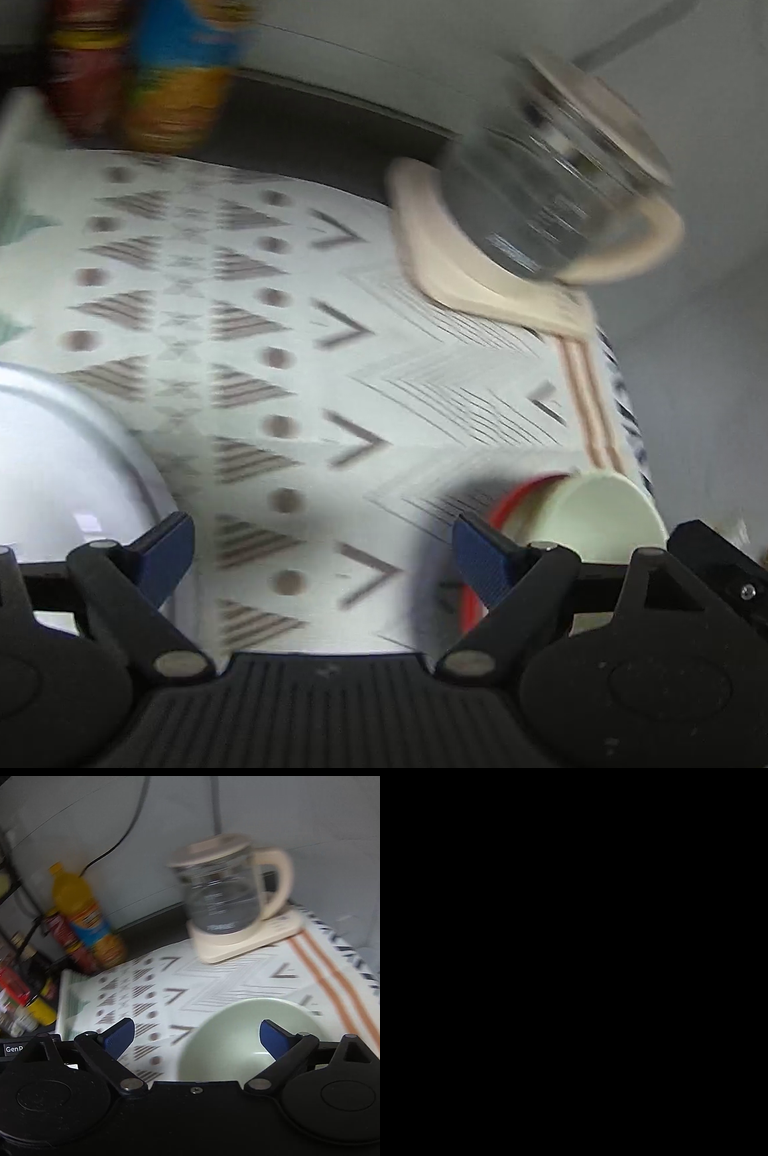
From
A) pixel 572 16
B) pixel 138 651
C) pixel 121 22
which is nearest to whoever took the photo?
pixel 138 651

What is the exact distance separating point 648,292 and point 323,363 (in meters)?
0.787

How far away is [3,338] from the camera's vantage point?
217mm

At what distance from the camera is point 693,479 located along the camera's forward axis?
2.890 ft

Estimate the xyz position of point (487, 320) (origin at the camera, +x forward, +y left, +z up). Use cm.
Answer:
(41.1, -8.8, 5.3)

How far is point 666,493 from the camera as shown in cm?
93.5

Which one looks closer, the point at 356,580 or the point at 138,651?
the point at 138,651

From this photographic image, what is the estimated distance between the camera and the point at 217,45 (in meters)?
0.252

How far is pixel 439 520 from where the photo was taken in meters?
0.312

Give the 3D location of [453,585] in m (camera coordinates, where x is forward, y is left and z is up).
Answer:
(0.298, -0.047, -0.128)

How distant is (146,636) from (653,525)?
0.287 metres

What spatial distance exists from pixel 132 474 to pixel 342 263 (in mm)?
220

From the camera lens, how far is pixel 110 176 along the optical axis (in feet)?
0.953

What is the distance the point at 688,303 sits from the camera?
2.984ft

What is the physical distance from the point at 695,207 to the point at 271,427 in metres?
0.705

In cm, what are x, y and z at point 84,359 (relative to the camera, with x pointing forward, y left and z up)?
(23.8, 16.5, 1.5)

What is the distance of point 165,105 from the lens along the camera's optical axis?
0.281 meters

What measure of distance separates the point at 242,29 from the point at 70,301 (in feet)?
0.686

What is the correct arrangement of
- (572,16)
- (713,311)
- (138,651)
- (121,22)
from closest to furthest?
(138,651) < (121,22) < (572,16) < (713,311)

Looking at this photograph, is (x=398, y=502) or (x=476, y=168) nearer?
(x=398, y=502)

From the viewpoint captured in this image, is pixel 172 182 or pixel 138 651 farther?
pixel 172 182

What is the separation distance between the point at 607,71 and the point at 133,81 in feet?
1.437

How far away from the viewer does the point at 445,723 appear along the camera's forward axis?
48 mm
